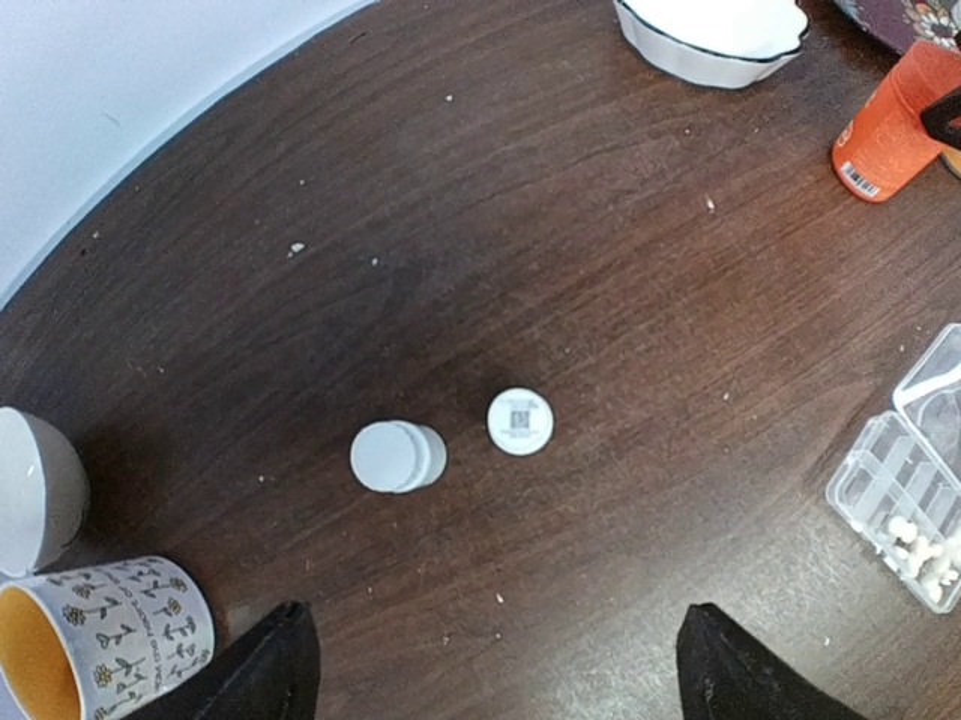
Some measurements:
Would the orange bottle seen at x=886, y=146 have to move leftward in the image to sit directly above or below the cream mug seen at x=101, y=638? Yes
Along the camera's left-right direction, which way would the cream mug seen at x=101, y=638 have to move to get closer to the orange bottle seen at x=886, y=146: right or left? Right
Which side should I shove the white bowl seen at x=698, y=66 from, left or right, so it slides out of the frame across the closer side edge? Left
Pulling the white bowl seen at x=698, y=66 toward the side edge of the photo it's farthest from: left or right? Left
